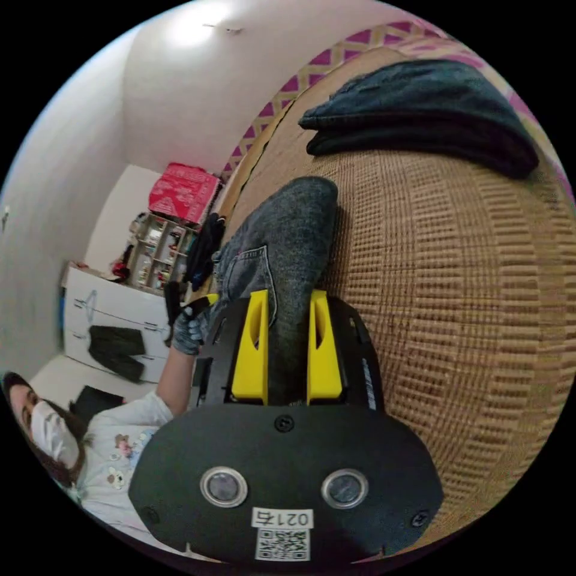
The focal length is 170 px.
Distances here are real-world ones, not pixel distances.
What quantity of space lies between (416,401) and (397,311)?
0.068 meters

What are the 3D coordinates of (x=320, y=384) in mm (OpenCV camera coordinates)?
(13, 37, 62)

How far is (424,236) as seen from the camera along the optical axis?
103 millimetres

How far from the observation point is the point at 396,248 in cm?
12.2

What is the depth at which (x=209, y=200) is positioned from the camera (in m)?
2.267

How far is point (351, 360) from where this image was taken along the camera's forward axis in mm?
71

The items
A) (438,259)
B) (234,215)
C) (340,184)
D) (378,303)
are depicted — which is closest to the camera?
(438,259)

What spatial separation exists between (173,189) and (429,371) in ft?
10.460

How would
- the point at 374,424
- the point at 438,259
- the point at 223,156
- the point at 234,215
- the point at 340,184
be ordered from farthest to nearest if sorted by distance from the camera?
the point at 223,156 > the point at 234,215 > the point at 340,184 > the point at 438,259 > the point at 374,424

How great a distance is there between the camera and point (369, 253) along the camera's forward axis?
0.470ft

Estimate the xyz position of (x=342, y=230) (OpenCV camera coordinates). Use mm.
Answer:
(61, -70, 177)

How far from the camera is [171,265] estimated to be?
7.760 ft

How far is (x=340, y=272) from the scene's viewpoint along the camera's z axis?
0.548 ft

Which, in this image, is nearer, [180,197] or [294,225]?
[294,225]

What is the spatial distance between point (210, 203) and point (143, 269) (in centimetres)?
161.5

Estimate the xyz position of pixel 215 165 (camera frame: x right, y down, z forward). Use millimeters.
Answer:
(-1136, -1975, 2052)

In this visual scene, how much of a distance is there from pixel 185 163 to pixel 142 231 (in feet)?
4.349

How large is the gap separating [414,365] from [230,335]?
12.0cm

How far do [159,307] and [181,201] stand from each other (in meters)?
1.630

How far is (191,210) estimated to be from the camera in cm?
217.3

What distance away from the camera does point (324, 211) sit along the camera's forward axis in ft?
0.507

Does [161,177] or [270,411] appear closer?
[270,411]
